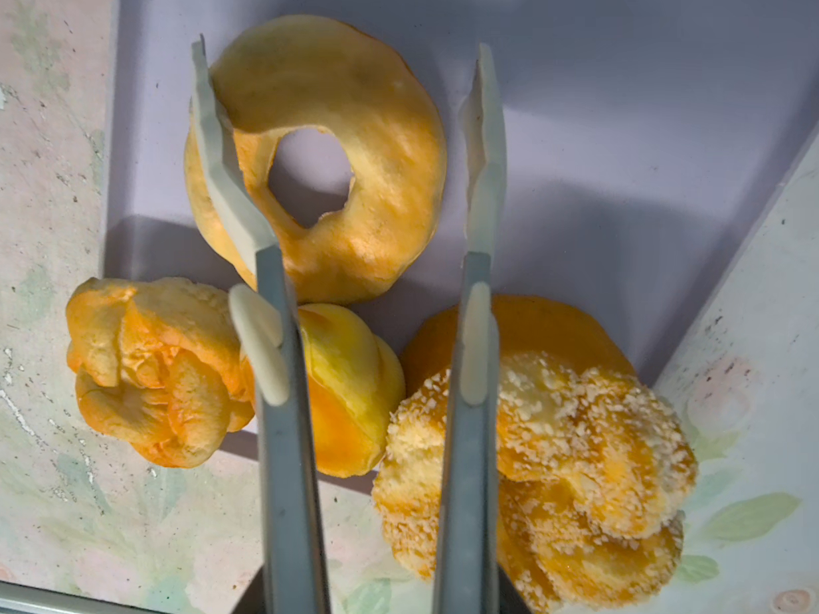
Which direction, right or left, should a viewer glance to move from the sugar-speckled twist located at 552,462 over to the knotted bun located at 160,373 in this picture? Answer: left
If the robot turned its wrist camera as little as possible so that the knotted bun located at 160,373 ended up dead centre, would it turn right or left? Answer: left
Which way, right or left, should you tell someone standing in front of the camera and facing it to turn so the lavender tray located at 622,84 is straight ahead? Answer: left
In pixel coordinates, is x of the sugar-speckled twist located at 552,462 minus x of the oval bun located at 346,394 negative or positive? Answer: positive
